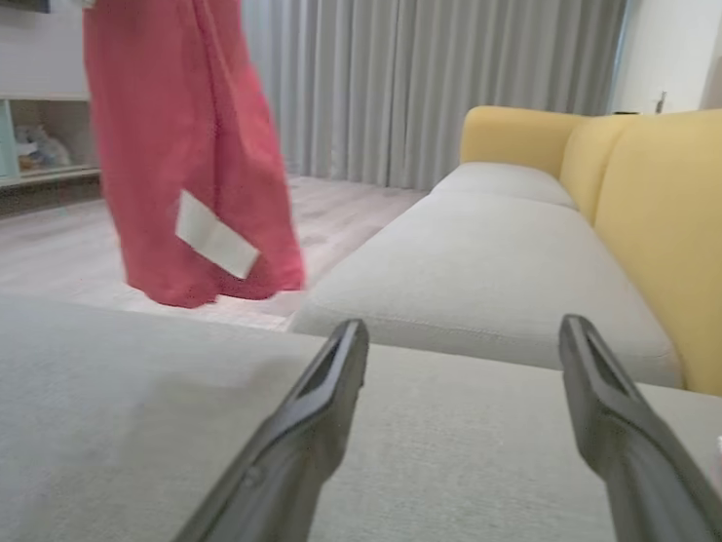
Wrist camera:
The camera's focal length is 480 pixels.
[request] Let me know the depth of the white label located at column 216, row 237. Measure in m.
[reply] 0.37 m
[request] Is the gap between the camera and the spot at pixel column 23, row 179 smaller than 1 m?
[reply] no
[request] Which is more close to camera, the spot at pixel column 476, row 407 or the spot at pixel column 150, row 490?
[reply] the spot at pixel column 150, row 490
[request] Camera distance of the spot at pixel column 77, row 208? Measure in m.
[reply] 2.56 m
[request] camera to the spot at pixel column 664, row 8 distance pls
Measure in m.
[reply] 2.13 m
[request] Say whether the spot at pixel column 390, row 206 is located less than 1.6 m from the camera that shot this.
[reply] no
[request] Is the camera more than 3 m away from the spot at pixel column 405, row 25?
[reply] yes
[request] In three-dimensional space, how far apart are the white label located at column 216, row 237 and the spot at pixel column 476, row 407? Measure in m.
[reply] 0.24 m
